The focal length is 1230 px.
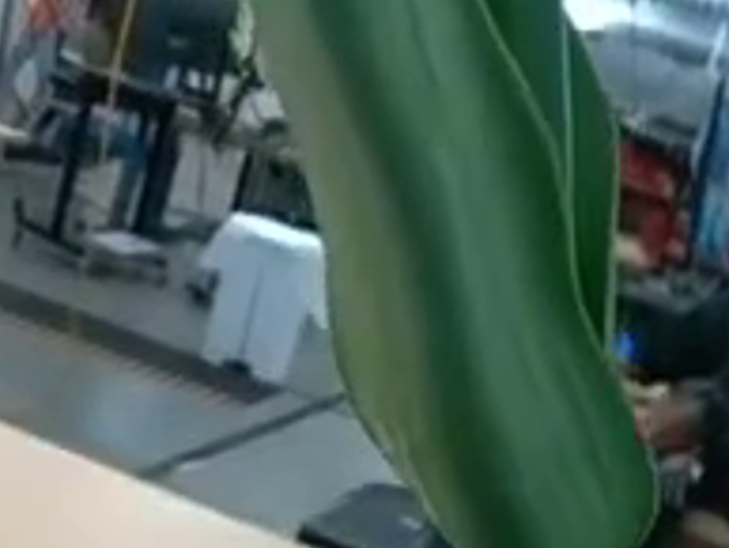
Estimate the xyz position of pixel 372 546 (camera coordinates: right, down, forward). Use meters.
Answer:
(0.015, 0.471, 2.084)

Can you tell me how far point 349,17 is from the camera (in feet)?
0.271

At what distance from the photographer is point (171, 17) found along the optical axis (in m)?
5.399

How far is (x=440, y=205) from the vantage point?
83mm

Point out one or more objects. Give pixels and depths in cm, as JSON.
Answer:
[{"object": "broad green leaf", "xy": [424, 221], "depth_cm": 8.4}]

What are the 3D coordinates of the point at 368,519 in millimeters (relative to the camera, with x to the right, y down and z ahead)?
(9, 451, 2213)

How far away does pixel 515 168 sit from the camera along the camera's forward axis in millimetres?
85

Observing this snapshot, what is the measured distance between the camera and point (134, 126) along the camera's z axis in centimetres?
548.8

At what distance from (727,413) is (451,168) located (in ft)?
5.411

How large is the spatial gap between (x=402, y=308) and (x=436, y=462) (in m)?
0.011

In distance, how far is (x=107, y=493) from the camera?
1057mm

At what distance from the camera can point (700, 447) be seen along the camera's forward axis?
66.57 inches

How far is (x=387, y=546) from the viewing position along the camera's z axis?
2.081 metres
